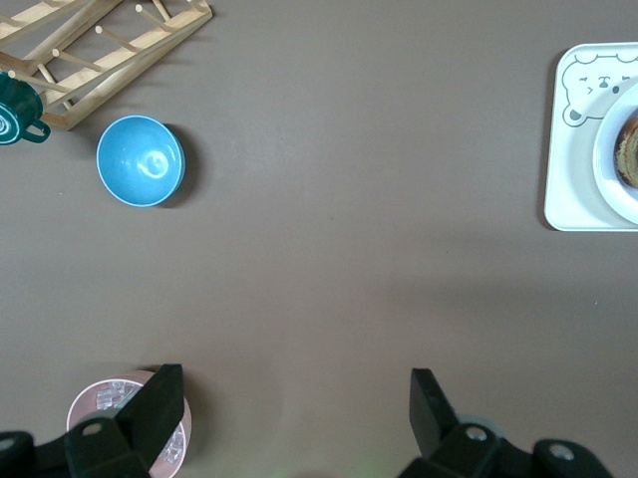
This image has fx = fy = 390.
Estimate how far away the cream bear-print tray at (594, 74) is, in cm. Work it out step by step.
Real span ≈ 26.8 cm
Edge pixels: (591, 44), (591, 230)
Apparent span = 230 - 44 = 186 px
Depth = focal length * real span / apparent span = 390 * 26.8 / 186 = 56.2 cm
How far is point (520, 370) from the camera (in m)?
0.63
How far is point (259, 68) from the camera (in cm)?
58.9
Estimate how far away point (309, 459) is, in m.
0.68
